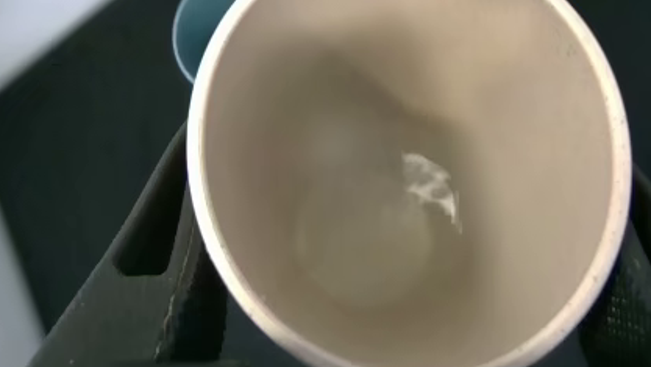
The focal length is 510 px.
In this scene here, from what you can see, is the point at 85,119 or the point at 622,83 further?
the point at 85,119

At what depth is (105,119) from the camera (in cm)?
44.2

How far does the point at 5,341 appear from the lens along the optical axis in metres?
0.452

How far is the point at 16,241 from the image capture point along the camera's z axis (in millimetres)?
481

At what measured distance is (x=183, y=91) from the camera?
0.411 m

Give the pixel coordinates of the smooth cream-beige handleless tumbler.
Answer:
(409, 158)

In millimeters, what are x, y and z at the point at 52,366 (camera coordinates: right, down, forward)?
(-35, 24, 68)

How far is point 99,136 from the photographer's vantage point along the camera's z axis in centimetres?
44.4

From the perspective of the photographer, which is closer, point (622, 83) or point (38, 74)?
point (622, 83)

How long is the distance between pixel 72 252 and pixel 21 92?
0.163 meters

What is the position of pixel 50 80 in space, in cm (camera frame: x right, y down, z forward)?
(-25.3, -9.6, 46.6)

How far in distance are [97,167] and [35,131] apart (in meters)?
0.085

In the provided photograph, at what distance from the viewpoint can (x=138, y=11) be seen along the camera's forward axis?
0.427 m

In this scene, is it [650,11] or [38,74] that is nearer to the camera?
[650,11]

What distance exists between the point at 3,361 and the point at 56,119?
0.211m

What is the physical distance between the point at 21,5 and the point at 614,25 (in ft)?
1.451

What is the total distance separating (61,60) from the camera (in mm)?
461

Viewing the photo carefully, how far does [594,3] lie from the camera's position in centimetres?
29.9
